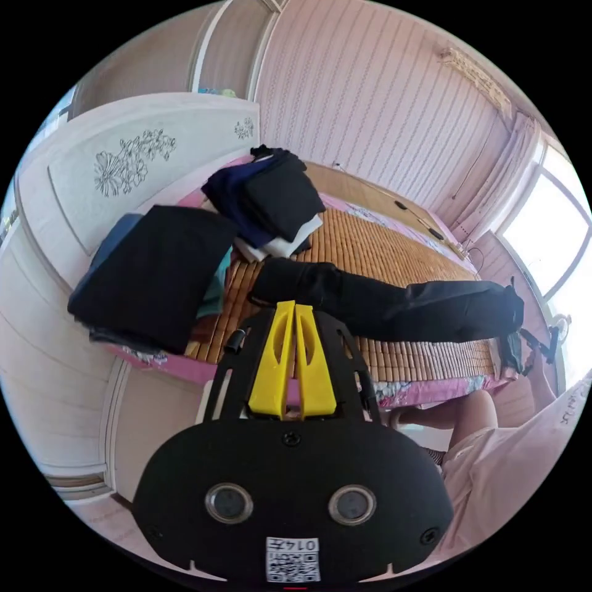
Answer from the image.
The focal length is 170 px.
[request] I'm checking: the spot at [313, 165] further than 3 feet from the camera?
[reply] Yes.
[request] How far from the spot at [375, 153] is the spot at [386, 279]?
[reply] 5.3 feet.
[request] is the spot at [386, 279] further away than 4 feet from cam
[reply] No.
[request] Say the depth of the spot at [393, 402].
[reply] 1.3 feet.
